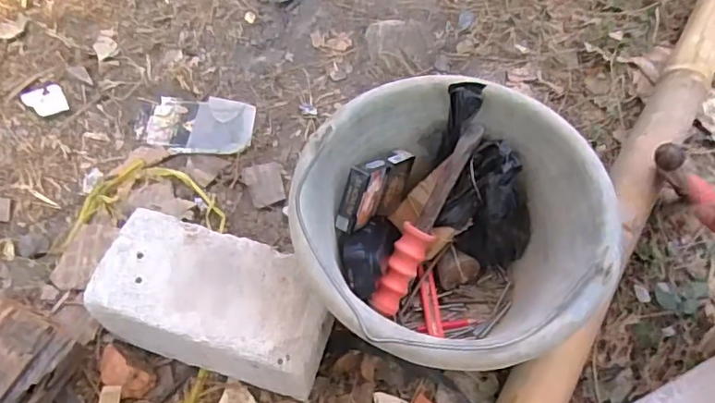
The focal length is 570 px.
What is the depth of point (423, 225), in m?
0.529
